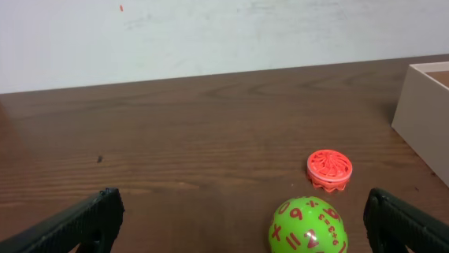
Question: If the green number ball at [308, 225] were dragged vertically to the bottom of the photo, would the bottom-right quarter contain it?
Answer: yes

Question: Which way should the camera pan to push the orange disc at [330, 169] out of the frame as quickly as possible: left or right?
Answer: left

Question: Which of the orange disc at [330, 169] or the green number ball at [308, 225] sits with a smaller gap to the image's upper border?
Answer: the orange disc

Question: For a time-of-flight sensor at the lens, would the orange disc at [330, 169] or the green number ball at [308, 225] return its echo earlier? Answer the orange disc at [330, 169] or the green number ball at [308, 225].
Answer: the green number ball

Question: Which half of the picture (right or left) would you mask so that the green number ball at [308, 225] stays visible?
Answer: left

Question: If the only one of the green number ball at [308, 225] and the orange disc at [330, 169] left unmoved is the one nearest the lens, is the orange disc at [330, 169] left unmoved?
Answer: no

